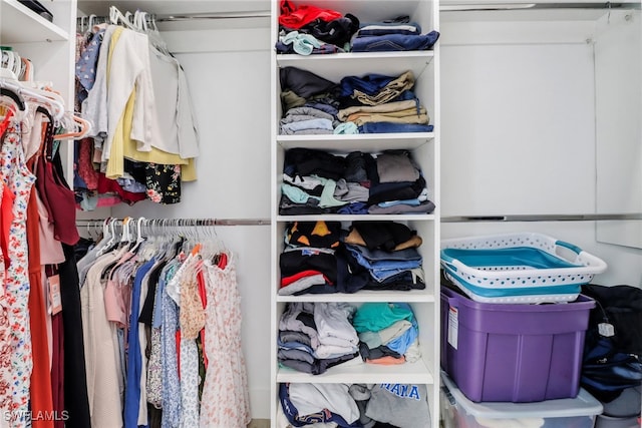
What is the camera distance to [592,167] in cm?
166

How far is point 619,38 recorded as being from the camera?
148 centimetres

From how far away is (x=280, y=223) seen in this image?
4.70ft

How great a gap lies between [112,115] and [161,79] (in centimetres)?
29

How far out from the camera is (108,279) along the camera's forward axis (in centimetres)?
126

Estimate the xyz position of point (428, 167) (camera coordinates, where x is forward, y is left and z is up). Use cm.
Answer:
(135, -44, 19)

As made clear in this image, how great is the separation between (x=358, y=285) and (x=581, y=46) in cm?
163

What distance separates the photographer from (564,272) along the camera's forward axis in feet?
3.97

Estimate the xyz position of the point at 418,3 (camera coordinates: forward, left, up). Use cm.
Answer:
(142, -42, 90)

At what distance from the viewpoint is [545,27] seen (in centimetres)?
166

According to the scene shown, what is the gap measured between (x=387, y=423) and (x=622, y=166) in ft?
5.00

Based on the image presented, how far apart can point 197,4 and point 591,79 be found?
1.94m

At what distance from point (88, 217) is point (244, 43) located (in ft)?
3.71

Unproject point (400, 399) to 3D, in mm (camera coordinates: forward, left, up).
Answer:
(1360, -325, -757)

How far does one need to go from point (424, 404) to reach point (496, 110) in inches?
55.3

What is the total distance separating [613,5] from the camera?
1.51 metres

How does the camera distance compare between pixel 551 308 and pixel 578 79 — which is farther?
pixel 578 79

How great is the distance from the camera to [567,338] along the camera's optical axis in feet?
4.15

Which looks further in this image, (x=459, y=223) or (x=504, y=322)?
(x=459, y=223)

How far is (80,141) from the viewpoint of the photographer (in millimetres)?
1334

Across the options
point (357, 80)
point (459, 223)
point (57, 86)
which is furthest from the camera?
point (459, 223)

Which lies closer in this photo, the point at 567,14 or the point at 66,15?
the point at 66,15

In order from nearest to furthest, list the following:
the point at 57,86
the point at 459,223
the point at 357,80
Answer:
the point at 57,86 → the point at 357,80 → the point at 459,223
